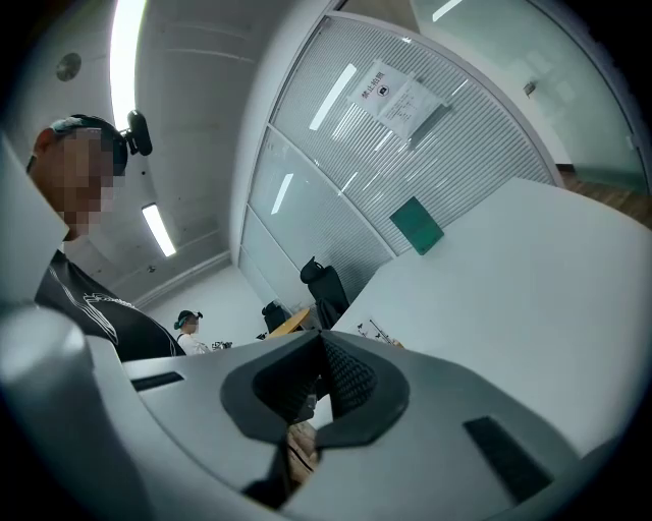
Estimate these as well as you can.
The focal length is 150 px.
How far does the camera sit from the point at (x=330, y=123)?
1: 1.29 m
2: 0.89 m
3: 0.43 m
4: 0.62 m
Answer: 2
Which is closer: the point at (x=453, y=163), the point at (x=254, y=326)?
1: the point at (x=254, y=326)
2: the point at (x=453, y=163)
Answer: 2
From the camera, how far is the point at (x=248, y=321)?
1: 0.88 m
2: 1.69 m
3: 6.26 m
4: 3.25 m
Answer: 4
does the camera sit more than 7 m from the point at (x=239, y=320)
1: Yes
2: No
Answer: 2
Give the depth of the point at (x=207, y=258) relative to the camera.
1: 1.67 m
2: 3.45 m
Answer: 2
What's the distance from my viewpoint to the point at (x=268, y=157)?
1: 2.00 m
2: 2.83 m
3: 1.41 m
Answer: 3
